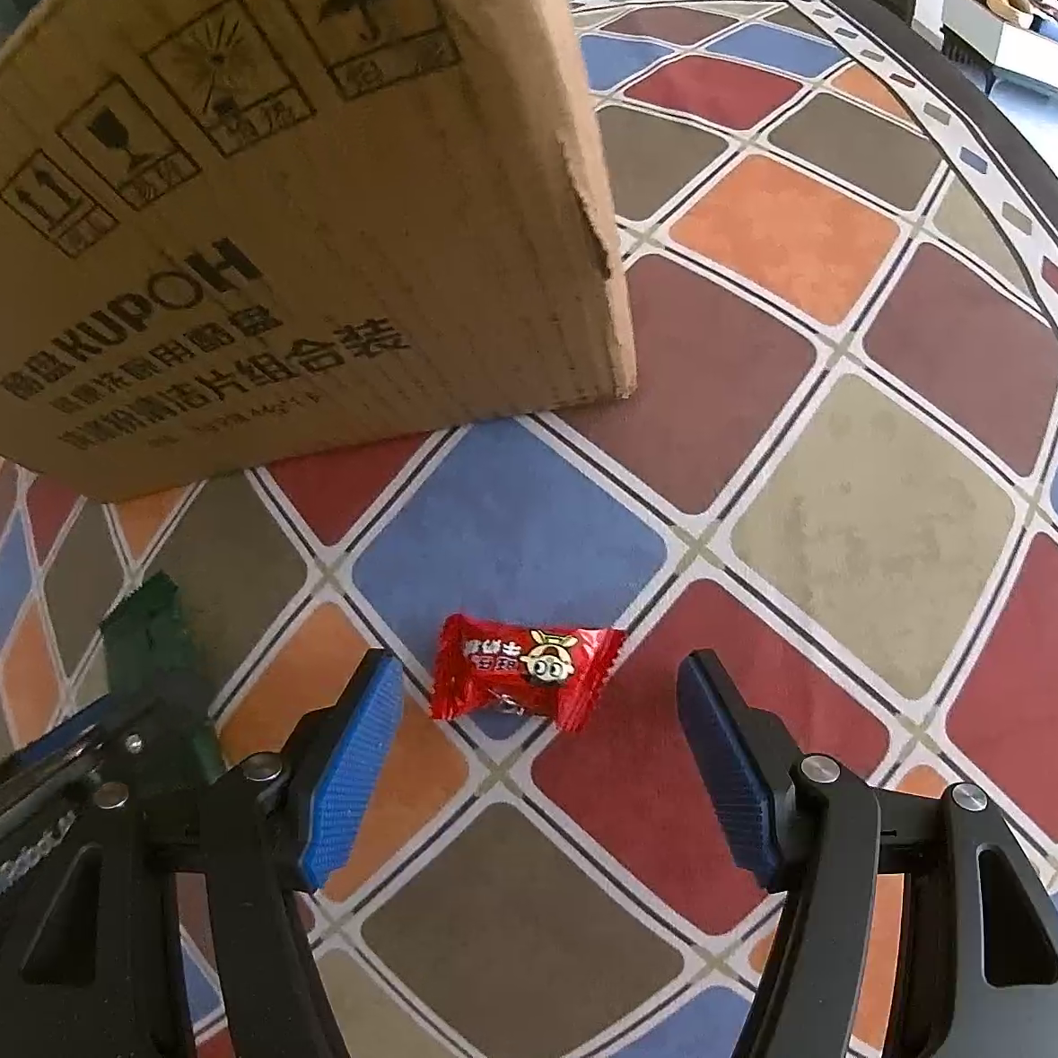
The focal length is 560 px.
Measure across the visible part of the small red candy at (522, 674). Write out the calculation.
True size ≈ 4.1 cm
Opposite edges: (433, 666), (606, 682)
Size in pixels = sqrt((606 - 433)^2 + (682 - 666)^2) = 174 px
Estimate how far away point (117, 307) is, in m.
0.085
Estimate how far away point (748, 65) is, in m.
0.201
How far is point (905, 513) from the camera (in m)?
0.123
